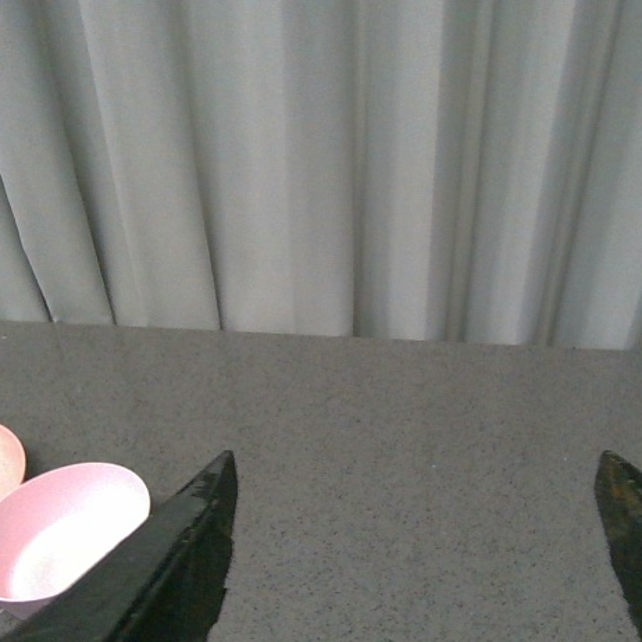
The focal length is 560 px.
Please say if the bowl at column 49, row 531 is on the left or right of the tool. Reply in plain English.
=> Confirmed: left.
find the forward offset of the bowl at column 49, row 531 from the fingertips along the gripper's axis
In centimeters, please. Reply in plain English.
=> Approximately 22.2 cm.
I'd like to know the vertical offset, gripper frame, from my fingers' line to the bowl at column 49, row 531. In centimeters, please. Reply in plain English.
=> 27.7 cm down in the wrist view.
